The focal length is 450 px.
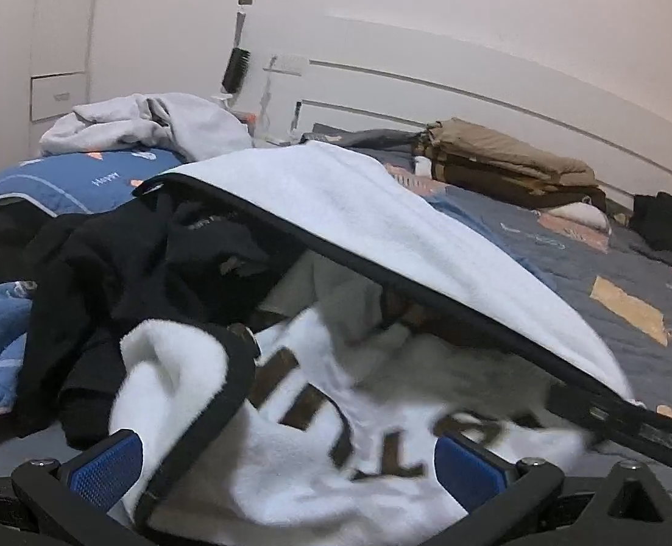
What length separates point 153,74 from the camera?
71.52 inches

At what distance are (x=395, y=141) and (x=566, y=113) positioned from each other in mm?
683

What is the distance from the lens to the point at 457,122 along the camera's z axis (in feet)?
4.545

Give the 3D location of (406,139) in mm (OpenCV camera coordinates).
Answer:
(250, -468, 1547)

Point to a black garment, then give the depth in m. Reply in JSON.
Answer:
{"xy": [130, 287], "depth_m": 0.302}

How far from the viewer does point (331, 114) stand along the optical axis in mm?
1690

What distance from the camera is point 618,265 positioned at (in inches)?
42.25

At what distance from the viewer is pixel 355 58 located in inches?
63.20

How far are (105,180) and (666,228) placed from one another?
1.793m

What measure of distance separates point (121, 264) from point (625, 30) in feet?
6.389

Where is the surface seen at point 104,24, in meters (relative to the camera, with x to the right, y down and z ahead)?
(-1.048, -1.225, 1.736)

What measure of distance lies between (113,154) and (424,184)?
2.764 feet

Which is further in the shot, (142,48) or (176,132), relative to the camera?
(142,48)

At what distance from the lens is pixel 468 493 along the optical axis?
0.110 m

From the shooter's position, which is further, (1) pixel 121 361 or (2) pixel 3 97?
(2) pixel 3 97

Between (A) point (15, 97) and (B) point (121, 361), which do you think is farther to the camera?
(A) point (15, 97)

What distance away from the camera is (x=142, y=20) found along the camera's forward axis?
1.718 metres

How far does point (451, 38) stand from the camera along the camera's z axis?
150.6 cm
